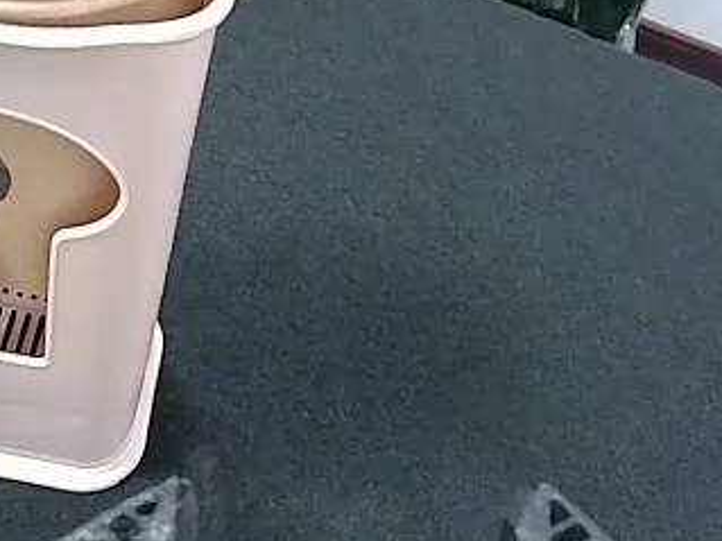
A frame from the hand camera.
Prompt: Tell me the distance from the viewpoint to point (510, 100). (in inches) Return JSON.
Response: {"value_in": 17.4}

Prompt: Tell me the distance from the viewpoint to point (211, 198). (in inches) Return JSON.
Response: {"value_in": 14.3}

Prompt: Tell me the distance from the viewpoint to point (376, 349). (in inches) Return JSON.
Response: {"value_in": 13.2}

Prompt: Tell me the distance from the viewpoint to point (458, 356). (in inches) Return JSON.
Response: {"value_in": 13.5}

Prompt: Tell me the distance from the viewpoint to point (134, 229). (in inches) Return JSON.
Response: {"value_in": 8.0}

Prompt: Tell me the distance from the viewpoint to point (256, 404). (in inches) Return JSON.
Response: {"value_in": 12.2}

